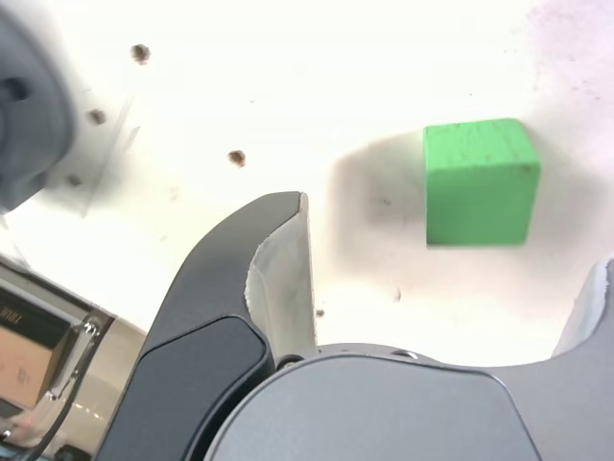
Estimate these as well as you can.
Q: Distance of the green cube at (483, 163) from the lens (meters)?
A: 0.140 meters or so.
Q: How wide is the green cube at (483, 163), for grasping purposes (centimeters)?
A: About 4.0 centimeters across.
